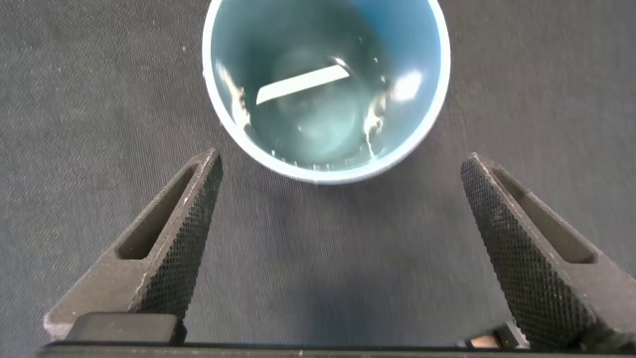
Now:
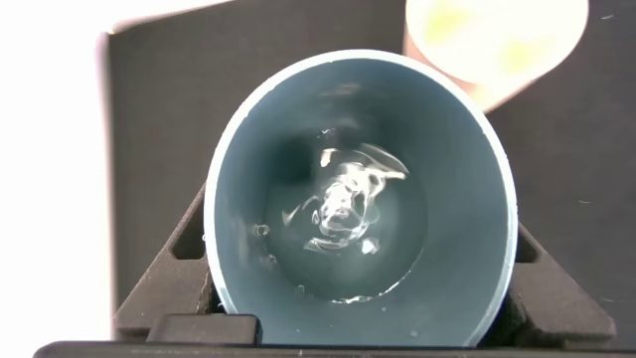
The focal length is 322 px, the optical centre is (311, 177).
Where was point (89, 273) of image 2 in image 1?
out of view
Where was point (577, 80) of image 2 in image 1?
out of view
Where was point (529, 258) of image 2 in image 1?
on the gripper
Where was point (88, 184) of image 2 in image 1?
out of view
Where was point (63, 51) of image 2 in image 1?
out of view
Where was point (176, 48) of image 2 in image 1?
out of view
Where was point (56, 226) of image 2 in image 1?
out of view
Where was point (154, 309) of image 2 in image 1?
on the gripper
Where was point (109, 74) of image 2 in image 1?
out of view
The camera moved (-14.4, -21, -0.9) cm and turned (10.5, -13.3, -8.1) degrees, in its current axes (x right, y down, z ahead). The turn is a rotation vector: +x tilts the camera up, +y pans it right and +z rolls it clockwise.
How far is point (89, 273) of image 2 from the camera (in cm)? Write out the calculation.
In image 1: out of view, so can't triangulate
Depth by eye ≈ 26.3 cm
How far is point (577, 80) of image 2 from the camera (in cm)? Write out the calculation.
In image 1: out of view, so can't triangulate
Depth by eye ≈ 23.7 cm
